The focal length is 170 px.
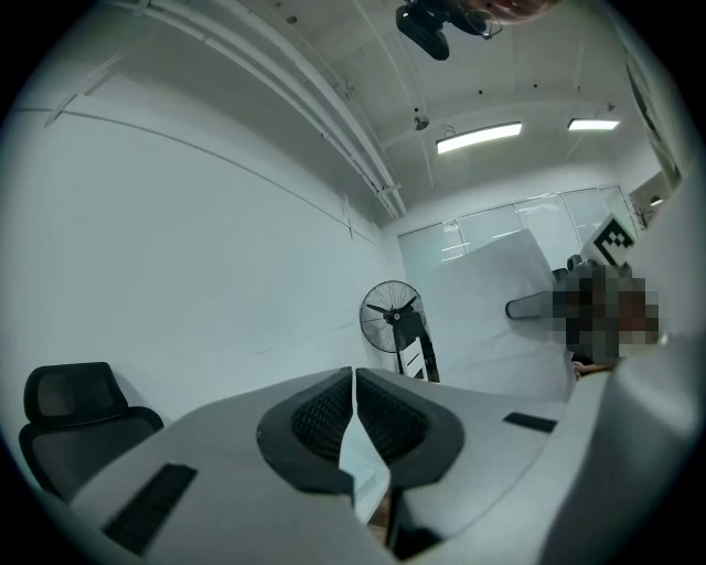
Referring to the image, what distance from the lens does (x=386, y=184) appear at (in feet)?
6.824

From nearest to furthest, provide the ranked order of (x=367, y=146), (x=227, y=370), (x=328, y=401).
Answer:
(x=328, y=401)
(x=227, y=370)
(x=367, y=146)

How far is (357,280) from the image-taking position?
5.985 feet

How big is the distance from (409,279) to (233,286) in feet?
8.922

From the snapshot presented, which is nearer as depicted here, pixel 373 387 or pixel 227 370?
pixel 373 387

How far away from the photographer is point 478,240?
241.9cm

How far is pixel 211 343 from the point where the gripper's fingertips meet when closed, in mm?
766

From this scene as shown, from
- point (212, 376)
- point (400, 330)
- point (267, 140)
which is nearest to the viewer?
point (212, 376)

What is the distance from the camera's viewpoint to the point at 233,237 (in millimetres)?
731

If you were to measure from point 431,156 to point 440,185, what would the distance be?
0.556 metres

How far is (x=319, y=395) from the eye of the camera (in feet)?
0.237

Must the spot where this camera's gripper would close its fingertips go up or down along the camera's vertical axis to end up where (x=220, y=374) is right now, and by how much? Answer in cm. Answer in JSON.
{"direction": "down", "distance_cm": 33.1}

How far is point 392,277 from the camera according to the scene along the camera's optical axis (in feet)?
9.721

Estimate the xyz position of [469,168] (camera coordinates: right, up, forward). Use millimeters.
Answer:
(2132, 2099, 2288)

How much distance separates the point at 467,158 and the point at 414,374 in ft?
11.843

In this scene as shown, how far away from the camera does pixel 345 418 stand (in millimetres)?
89

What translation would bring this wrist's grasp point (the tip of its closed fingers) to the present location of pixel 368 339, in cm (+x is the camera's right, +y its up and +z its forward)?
(17.0, -52.1, 155.2)

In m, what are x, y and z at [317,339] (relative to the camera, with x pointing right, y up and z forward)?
(-0.237, -0.382, 1.099)

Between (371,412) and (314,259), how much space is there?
4.122ft

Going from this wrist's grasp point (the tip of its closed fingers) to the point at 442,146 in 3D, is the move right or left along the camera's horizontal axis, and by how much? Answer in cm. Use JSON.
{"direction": "right", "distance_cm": 107.6}

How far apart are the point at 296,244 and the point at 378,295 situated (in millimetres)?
1032

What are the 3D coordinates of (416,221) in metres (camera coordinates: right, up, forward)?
(1.172, 1.136, 2.804)

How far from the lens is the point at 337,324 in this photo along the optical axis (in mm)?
1325

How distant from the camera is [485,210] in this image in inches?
90.63

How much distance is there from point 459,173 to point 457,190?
1.120ft

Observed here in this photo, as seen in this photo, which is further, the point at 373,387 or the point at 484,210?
the point at 484,210
